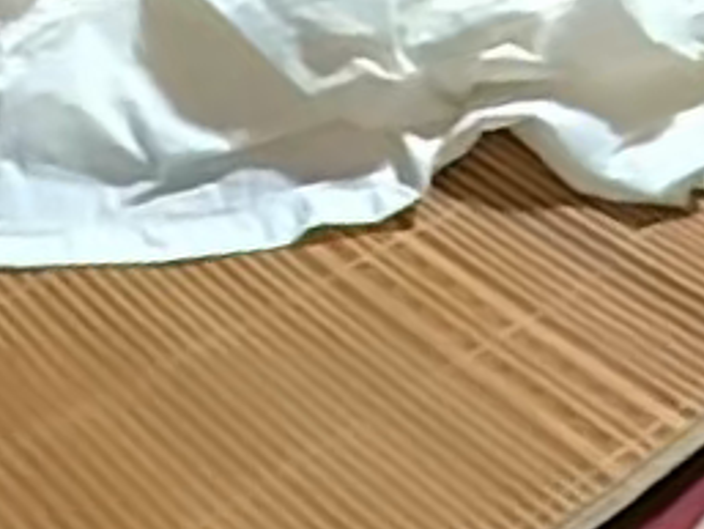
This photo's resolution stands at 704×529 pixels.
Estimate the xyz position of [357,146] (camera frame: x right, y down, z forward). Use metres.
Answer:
(0.002, -0.049, 0.643)

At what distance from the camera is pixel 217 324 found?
0.59 metres

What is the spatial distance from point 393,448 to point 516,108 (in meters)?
0.17

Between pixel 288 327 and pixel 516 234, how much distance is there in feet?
0.35

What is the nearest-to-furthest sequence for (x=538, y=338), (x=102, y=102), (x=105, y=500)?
(x=105, y=500)
(x=538, y=338)
(x=102, y=102)

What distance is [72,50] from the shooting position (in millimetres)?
664

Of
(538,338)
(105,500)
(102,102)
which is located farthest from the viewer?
(102,102)

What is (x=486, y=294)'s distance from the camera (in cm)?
60.1

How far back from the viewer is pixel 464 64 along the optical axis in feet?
2.13

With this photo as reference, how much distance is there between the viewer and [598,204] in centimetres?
63.4

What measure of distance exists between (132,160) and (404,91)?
11.4 centimetres

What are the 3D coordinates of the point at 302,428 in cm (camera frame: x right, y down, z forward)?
(-1.7, 5.7, 54.7)

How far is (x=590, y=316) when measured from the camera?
0.59 meters

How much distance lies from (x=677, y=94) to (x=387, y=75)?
0.13m

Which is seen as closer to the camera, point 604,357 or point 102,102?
point 604,357

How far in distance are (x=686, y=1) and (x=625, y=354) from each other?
0.16 metres

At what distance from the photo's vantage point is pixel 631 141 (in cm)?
64.0

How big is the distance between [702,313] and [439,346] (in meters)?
0.10

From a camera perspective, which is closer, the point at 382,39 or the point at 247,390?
the point at 247,390

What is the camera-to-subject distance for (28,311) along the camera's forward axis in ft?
1.95

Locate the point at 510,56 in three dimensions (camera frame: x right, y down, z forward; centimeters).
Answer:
(6.7, -8.8, 65.0)

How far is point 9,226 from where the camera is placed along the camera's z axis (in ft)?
2.05

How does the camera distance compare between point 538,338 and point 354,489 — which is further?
point 538,338
